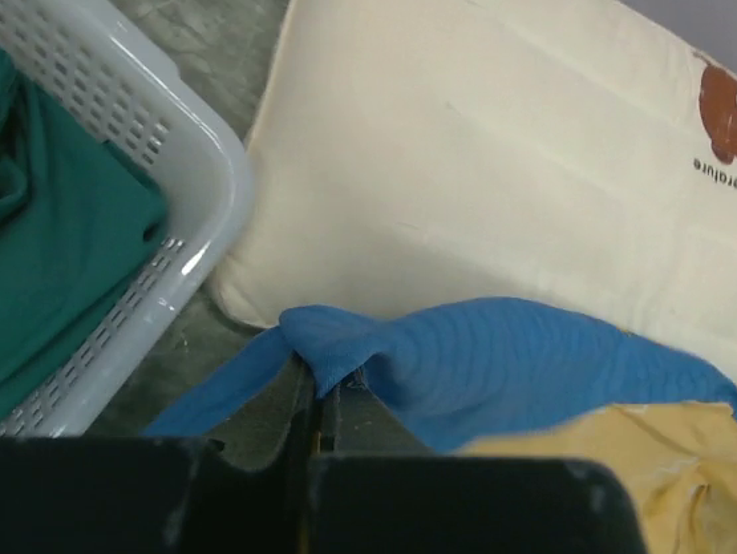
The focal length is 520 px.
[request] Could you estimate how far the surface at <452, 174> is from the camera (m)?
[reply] approximately 0.302 metres
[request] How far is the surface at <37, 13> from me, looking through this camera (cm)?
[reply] approximately 20.1 centimetres
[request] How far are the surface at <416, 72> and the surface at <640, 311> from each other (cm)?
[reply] approximately 22.5 centimetres
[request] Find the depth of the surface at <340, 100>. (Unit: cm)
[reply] approximately 28.0 centimetres
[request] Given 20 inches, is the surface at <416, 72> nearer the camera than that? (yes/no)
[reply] yes
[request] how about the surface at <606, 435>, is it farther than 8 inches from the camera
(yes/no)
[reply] yes
